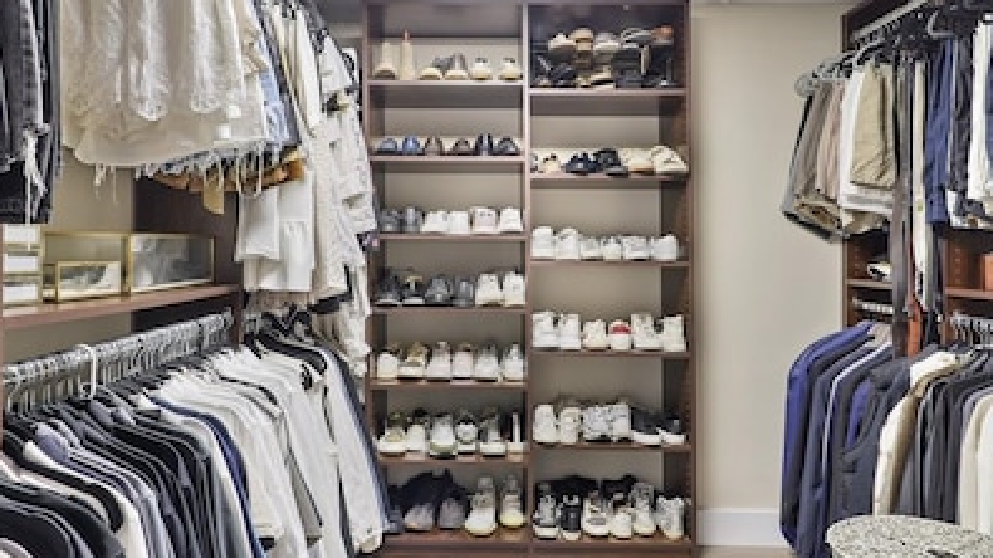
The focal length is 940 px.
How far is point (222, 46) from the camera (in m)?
2.102
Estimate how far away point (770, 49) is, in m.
3.976
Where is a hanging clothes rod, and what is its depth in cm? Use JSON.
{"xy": [109, 360], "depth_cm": 229.9}
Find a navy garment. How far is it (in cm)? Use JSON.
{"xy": [803, 415], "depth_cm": 354.4}
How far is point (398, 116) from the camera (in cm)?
404.5
